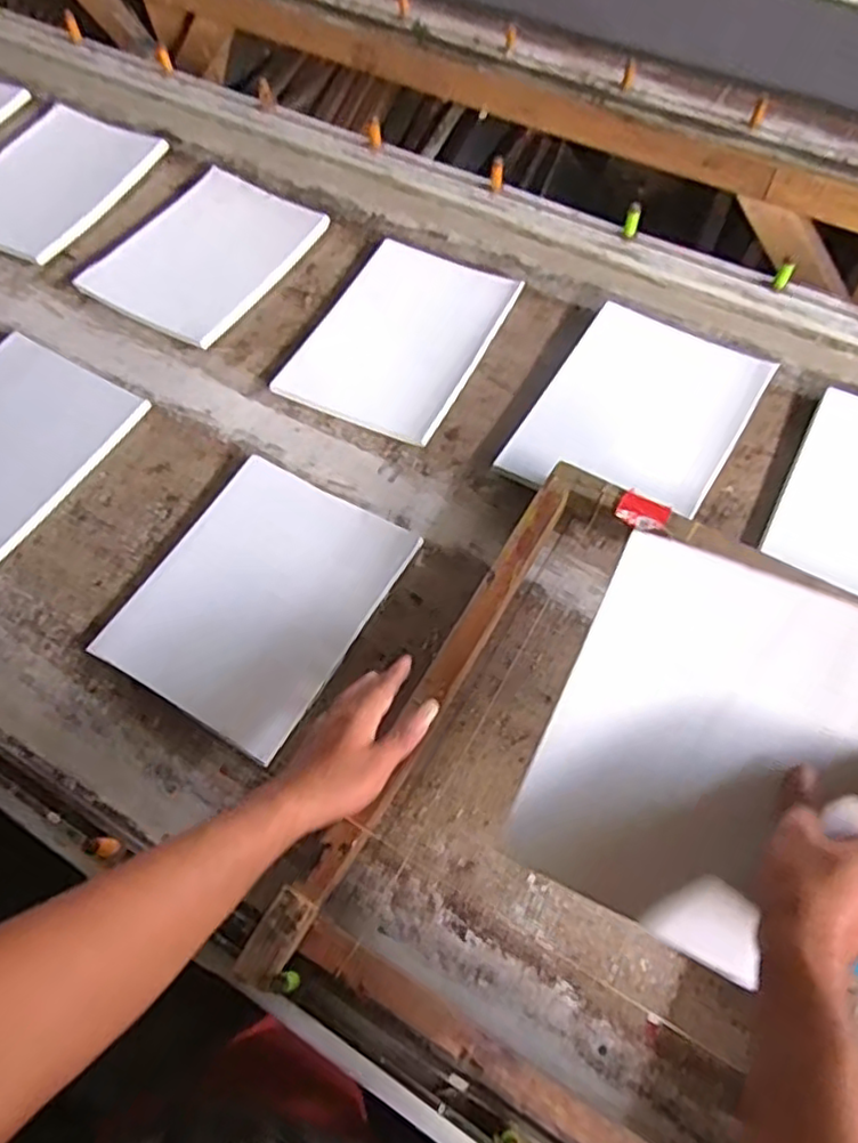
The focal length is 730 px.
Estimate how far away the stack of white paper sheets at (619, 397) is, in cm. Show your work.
Edges: (627, 307), (531, 484)
True size: about 22.8 cm
Size in pixels = sqrt((627 - 531)^2 + (484 - 307)^2) = 201 px
Distance = focal length * true size / size in pixels = 730 * 22.8 / 201 = 82.8 cm
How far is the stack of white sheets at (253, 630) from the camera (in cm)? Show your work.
Edges: (326, 491), (177, 708)
True size: about 27.4 cm
Size in pixels = sqrt((326 - 177)^2 + (708 - 491)^2) = 263 px
Distance = focal length * true size / size in pixels = 730 * 27.4 / 263 = 76.1 cm
